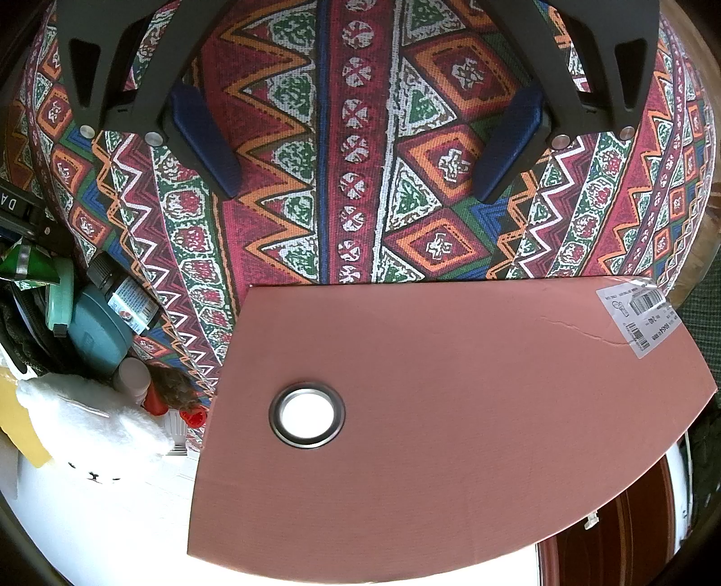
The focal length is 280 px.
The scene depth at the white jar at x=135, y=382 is 19 cm.
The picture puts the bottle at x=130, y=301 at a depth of 14 cm.
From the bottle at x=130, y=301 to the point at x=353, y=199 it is 16 cm.
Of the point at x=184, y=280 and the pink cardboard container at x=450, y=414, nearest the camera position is the pink cardboard container at x=450, y=414.
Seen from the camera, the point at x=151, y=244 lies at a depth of 13 cm.
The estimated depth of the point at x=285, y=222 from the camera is 13 cm.
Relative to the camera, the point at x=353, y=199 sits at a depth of 12 cm.
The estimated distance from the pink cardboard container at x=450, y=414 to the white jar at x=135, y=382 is 28 cm.
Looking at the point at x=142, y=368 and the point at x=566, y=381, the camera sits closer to the point at x=566, y=381.
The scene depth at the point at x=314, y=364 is 11 cm.
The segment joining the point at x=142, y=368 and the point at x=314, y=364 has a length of 23 cm.
